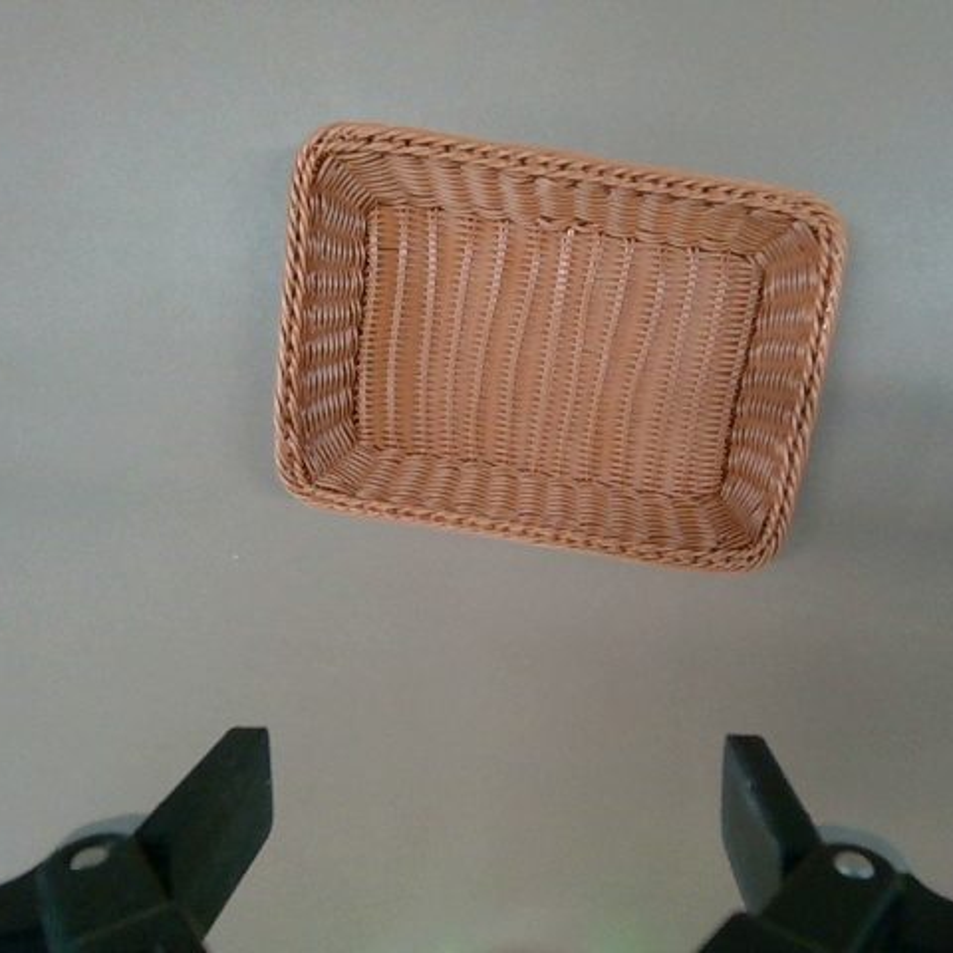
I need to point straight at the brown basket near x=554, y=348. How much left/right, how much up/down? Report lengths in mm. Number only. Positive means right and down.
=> [16, -125]
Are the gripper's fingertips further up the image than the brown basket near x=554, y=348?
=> no
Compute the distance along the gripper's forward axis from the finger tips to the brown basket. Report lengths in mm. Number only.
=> 392
